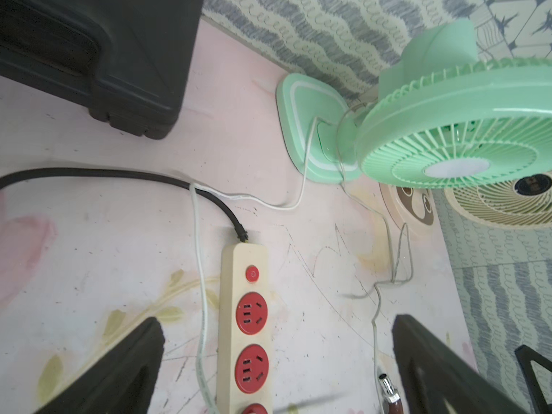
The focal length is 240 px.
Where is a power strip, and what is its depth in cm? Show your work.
Position in the image: (243, 383)
Endpoints: (219, 328), (269, 328)
Span in the image = 269 − 219 = 50 px
Actual span ≈ 5.1 cm
Distance = focal length × actual span ÷ span in the image = 240 × 5.1 ÷ 50 = 24.5 cm
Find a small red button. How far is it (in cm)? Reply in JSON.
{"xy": [252, 272], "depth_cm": 26.1}
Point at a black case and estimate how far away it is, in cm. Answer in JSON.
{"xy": [97, 42], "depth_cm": 20.9}
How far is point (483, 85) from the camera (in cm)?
19.1
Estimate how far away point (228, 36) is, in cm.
42.0
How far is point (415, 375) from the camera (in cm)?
8.0
